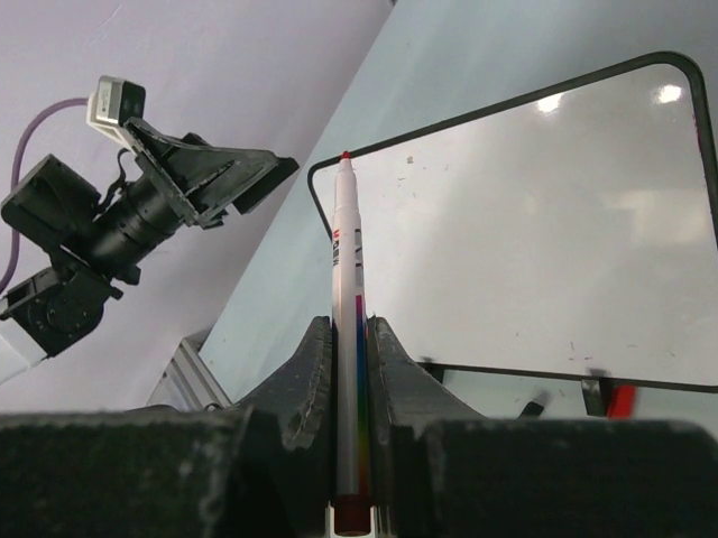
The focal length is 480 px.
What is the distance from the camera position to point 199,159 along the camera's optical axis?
402 millimetres

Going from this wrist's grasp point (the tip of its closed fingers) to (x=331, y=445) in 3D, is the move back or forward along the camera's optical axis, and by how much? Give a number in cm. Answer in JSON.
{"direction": "back", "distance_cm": 5.0}

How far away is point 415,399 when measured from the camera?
83 millimetres

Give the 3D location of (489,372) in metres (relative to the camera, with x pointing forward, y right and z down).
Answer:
(0.413, 0.112, 0.089)

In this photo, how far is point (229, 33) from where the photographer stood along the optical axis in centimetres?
73.7

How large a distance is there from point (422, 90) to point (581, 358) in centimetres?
45.2

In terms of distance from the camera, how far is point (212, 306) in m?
0.867

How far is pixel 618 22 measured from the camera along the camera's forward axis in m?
0.485

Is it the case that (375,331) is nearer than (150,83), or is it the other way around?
(375,331)

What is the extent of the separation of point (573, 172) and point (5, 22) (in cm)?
68.3

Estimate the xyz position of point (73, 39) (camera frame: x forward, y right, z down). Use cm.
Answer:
(63.0, -37.8, -30.3)

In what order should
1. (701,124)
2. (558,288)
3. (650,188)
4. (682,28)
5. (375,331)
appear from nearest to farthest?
(375,331) < (701,124) < (650,188) < (558,288) < (682,28)

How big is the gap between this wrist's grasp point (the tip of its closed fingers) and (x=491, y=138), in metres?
0.214

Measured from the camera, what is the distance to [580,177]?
292mm

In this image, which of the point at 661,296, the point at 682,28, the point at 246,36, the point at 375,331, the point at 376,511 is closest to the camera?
the point at 376,511

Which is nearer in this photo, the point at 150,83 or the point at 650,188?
the point at 650,188

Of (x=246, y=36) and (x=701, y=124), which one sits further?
(x=246, y=36)

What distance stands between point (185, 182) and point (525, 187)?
27.0 centimetres

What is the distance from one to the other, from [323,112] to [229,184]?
0.510 metres

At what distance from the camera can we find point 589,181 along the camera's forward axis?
0.951ft

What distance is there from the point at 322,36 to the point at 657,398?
74.2 cm

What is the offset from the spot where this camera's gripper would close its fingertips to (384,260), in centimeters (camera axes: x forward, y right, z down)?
(27.9, 2.4, -2.5)

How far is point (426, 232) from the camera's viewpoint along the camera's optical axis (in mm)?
385

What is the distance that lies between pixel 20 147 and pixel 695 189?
2.431ft

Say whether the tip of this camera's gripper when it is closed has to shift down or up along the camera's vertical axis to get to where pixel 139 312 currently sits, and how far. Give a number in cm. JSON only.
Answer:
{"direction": "down", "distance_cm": 5.4}

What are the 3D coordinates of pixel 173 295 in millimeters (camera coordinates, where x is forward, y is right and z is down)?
(820, -317, 45)

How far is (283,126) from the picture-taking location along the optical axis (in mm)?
834
